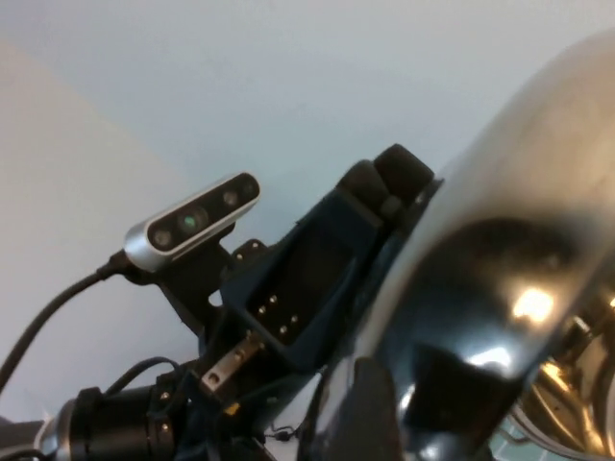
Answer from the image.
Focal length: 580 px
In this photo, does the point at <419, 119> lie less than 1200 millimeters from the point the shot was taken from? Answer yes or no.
yes
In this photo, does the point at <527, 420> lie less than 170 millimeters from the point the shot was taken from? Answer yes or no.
no
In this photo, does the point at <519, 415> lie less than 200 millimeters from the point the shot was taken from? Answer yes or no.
no
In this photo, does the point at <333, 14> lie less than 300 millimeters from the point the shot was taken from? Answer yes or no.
no
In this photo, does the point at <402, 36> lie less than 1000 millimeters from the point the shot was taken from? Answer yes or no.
yes
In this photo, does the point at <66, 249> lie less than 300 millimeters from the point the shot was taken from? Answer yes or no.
no
